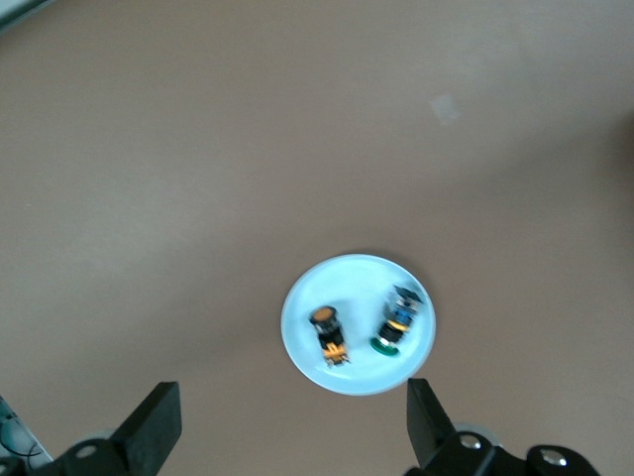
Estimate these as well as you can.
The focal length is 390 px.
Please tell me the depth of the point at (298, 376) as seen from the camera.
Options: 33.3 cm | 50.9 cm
50.9 cm
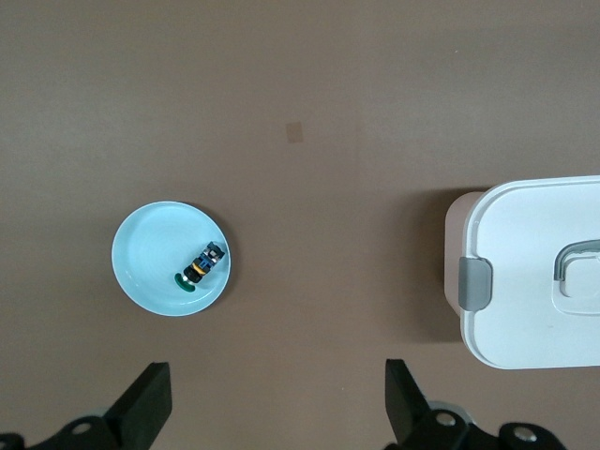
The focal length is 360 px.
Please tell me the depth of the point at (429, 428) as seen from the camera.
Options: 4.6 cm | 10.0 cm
10.0 cm
